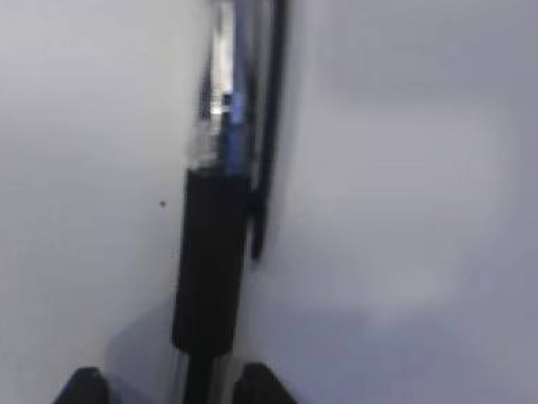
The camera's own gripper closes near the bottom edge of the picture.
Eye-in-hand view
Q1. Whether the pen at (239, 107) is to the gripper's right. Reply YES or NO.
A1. YES

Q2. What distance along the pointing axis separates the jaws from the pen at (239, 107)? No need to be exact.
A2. 0.01 metres

